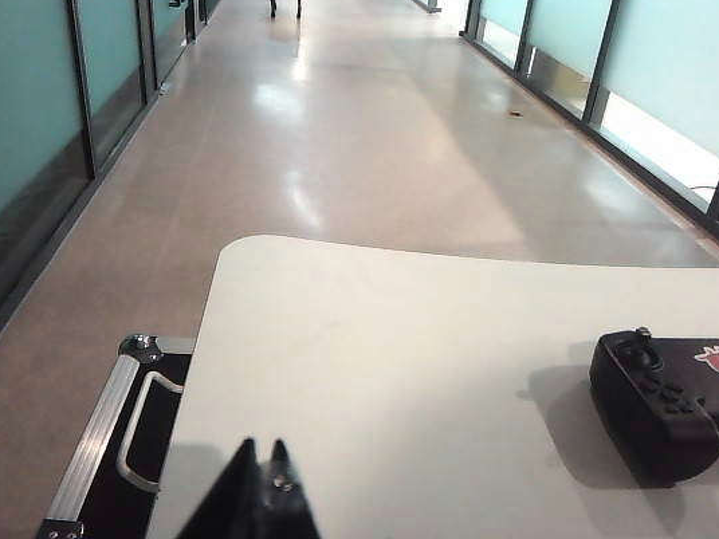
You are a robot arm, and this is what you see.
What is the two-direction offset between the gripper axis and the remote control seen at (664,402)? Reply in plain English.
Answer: To line the gripper up with the remote control seen at (664,402) in its own frame, it should move 227 mm right and 213 mm down.
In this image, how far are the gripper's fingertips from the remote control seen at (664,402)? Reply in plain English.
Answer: The straight-line distance between the gripper tips and the remote control seen at (664,402) is 383 mm.
